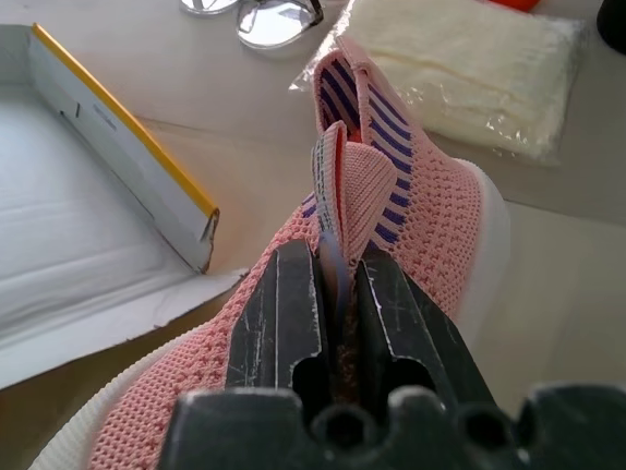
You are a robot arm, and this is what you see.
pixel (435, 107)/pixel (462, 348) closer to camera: pixel (462, 348)
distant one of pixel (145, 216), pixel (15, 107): pixel (15, 107)
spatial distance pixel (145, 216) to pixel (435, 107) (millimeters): 183
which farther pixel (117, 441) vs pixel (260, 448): pixel (117, 441)
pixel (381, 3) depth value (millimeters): 295
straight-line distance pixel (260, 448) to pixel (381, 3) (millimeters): 310
